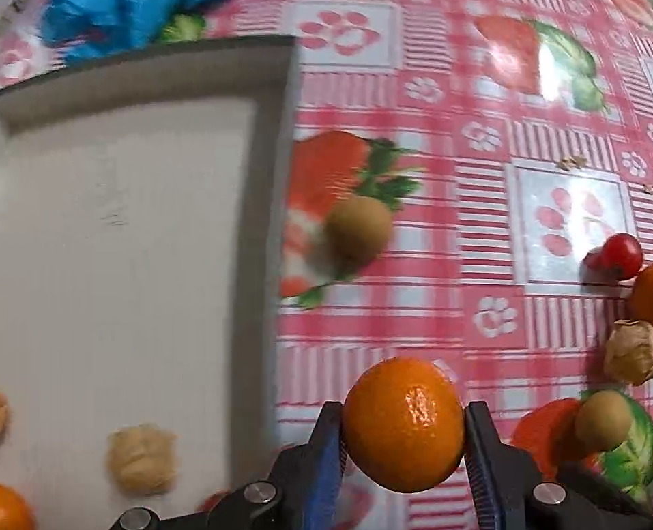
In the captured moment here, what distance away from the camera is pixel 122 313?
0.584 feet

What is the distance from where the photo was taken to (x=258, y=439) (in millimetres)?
160

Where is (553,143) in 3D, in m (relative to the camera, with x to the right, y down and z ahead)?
(0.121, -0.070, 0.200)

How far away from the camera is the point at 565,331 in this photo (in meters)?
0.169

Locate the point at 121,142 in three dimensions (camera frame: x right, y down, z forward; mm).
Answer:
(-115, -68, 207)

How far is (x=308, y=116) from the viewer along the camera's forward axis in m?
0.210

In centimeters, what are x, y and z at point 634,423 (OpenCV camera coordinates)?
(14.6, 7.5, 15.1)

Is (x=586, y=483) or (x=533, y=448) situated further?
(x=533, y=448)

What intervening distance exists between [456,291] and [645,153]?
0.160 m

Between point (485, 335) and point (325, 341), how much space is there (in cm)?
6.9

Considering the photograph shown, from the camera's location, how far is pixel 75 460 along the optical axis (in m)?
0.158

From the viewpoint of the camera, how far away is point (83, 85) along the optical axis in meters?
0.201

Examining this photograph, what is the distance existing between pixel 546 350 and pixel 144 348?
0.590ft

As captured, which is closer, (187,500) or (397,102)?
(187,500)

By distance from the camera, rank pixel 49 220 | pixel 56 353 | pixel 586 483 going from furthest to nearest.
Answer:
pixel 49 220 > pixel 56 353 > pixel 586 483

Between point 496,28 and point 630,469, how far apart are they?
0.274 m

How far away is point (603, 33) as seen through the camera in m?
0.233

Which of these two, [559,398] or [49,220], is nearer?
[559,398]

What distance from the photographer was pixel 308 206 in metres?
0.194

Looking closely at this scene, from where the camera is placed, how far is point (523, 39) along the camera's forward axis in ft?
0.745

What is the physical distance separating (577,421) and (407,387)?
101 mm

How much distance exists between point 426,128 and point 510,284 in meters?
0.090

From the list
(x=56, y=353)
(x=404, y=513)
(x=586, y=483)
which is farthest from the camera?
(x=56, y=353)
